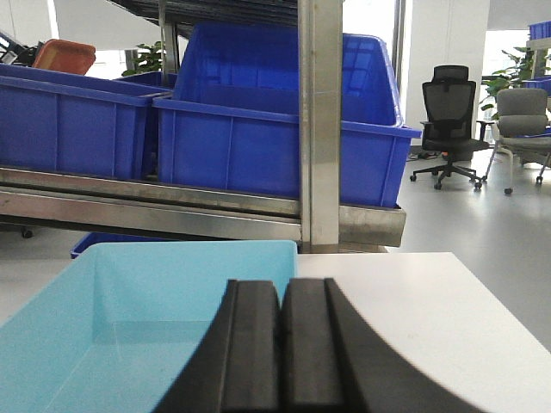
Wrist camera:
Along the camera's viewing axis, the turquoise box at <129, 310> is 20.1 inches out.
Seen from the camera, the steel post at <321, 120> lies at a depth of 25.9 inches.
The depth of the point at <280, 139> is 28.6 inches.
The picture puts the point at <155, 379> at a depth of 16.5 inches.
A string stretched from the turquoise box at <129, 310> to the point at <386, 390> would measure 19.4 inches.
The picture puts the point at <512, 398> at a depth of 15.4 inches.
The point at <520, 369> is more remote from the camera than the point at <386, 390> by 14.2 inches.
